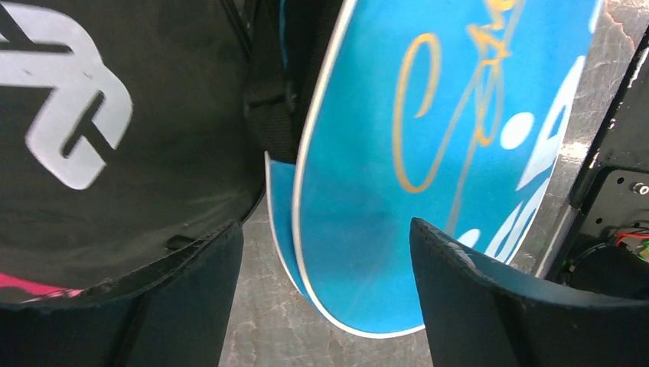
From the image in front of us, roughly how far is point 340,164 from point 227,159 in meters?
0.117

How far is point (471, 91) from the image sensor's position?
0.477ft

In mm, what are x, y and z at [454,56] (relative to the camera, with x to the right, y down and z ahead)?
(51, -52, 134)

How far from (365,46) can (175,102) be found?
0.144 m

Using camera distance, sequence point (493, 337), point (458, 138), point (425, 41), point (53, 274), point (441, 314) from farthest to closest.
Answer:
point (53, 274) > point (458, 138) > point (425, 41) > point (441, 314) > point (493, 337)

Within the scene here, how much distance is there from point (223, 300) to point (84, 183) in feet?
0.506

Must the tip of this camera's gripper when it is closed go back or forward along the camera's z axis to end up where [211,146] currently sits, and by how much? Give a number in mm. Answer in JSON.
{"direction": "forward", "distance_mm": 74}

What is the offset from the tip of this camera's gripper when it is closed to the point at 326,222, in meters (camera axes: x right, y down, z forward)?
(0.000, -0.001, 0.002)

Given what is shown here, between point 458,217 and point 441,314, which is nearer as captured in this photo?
point 441,314

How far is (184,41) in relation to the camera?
7.93 inches

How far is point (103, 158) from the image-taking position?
20.9cm

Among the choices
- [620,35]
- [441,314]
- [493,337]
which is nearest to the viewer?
[493,337]

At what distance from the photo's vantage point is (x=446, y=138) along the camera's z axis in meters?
0.153

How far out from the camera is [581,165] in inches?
11.30

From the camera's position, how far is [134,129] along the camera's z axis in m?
0.209

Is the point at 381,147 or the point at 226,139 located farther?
the point at 226,139

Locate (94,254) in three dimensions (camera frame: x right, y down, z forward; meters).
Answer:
(-0.159, 0.048, 0.222)

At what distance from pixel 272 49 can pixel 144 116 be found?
11.3cm

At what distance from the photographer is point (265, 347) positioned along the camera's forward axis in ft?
1.111

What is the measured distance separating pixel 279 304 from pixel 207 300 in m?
0.229

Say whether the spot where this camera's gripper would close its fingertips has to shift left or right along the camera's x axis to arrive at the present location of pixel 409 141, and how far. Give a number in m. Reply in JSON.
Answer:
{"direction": "right", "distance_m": 0.037}

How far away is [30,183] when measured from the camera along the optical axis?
0.661 feet

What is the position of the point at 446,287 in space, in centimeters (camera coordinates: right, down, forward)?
(3.6, 3.2, 10.2)

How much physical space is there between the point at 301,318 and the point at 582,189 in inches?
11.35

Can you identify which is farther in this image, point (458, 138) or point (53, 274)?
point (53, 274)

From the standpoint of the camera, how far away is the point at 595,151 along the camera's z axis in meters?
0.283

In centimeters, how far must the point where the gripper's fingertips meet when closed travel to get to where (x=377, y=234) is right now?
3.1
